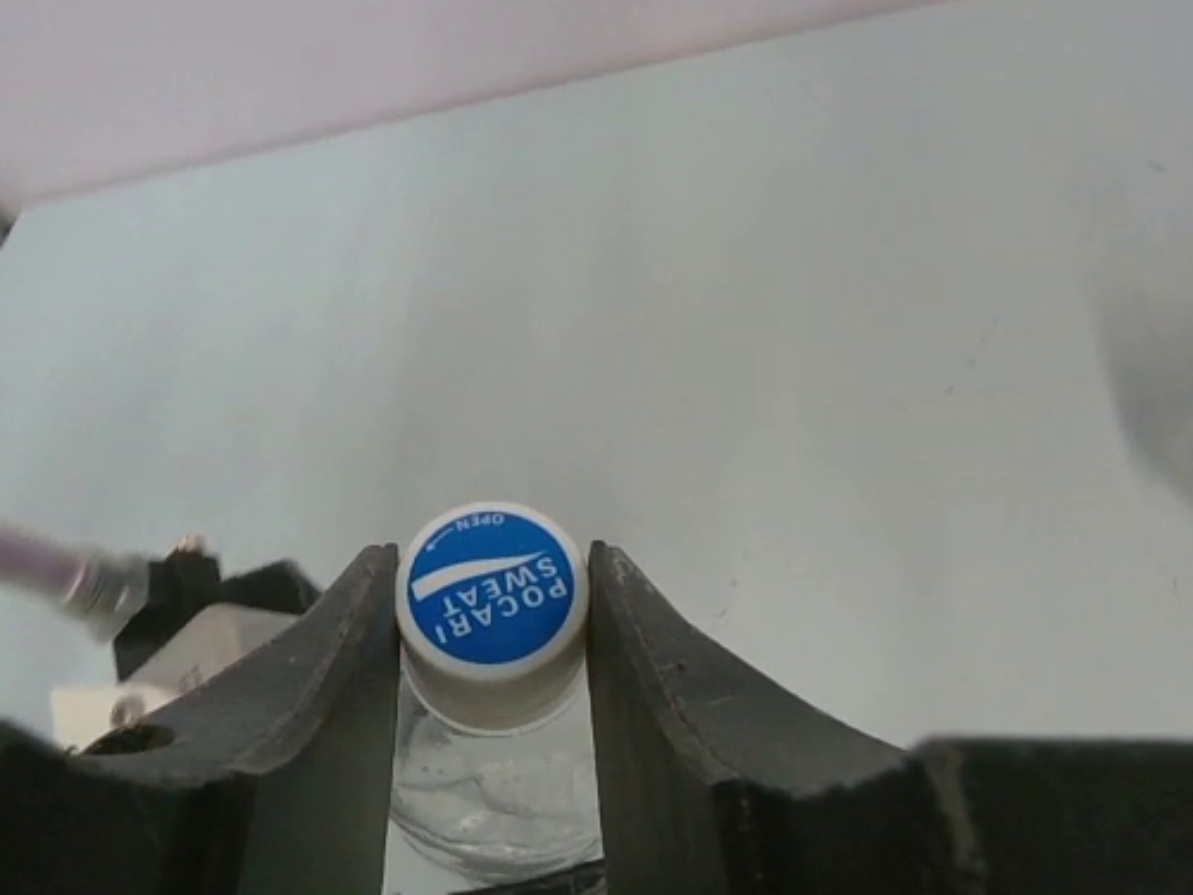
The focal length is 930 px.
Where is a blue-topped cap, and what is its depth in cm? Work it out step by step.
Location: (494, 591)
Endpoints: (492, 503), (492, 731)
Apparent span = 731 - 503 = 228 px
Actual span ≈ 3.4 cm
Depth = focal length * actual span / apparent span = 930 * 3.4 / 228 = 13.9 cm
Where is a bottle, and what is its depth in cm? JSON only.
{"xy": [503, 686], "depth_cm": 12.8}
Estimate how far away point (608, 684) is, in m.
0.117
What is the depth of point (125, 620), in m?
0.149
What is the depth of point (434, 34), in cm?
68.7
